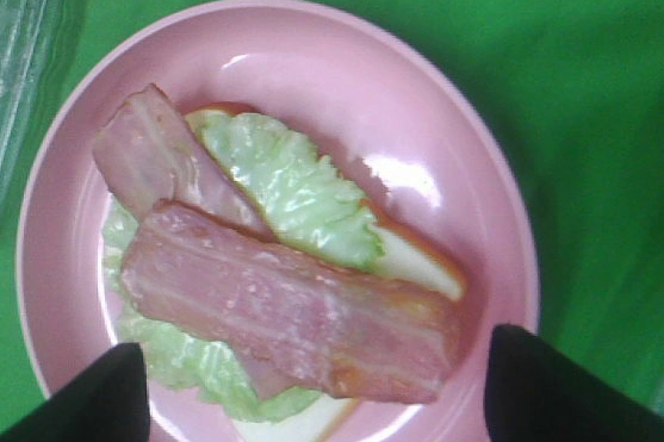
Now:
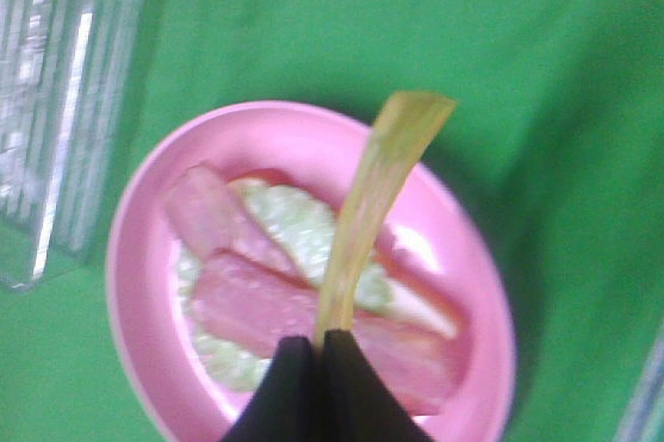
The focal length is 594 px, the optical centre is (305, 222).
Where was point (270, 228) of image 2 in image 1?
[232, 168]
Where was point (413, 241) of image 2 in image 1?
[409, 183]
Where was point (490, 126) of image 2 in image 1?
[503, 37]
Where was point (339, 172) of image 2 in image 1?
[315, 101]
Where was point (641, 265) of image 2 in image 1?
out of view
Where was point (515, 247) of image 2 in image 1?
[537, 185]
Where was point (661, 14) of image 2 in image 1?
out of view
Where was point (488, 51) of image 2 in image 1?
out of view
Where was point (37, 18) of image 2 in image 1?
out of view
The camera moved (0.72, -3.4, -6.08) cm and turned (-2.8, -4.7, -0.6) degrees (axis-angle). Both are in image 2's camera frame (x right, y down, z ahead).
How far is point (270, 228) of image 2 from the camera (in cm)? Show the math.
Match in image 1: (232, 168)
Lens distortion: small
Corrected for the turn = (232, 168) rotated by (2.8, 4.7, 0.6) degrees = (282, 139)
Shift in y = 139 - 228 = -89 px
Pixels from centre = 139 - 222 = -83 px
Depth = (focal length * move down - pixels from centre * move ahead) / shift = (594 * (-3.4) - (-83) * (-6.08)) / (-89) = (-2019.6 - 504.64) / (-89) = -2524.24 / (-89) = 28.4 cm
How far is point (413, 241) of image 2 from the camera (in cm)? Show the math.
Match in image 1: (409, 183)
Lens distortion: small
Corrected for the turn = (409, 183) rotated by (2.8, 4.7, 0.6) degrees = (461, 154)
Shift in y = 154 - 241 = -87 px
Pixels from centre = 154 - 222 = -68 px
Depth = (focal length * move down - pixels from centre * move ahead) / shift = (594 * (-3.4) - (-68) * (-6.08)) / (-87) = (-2019.6 - 413.44) / (-87) = -2433.04 / (-87) = 28.0 cm
